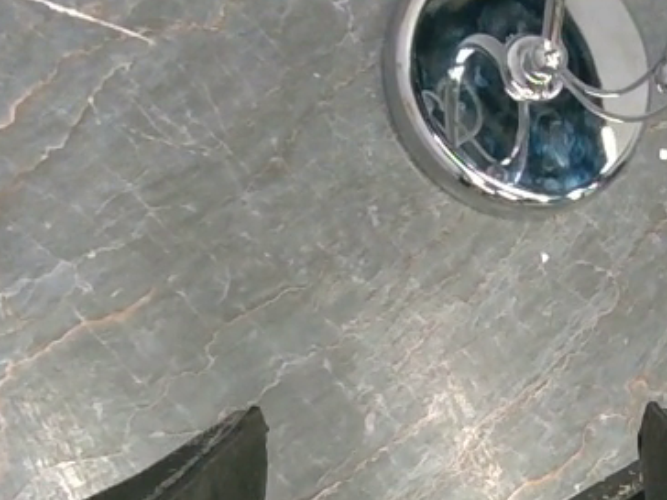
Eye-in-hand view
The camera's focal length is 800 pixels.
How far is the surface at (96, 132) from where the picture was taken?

38.5 centimeters

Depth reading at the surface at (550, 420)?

40.5 centimeters

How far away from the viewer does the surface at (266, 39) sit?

40.4 centimeters

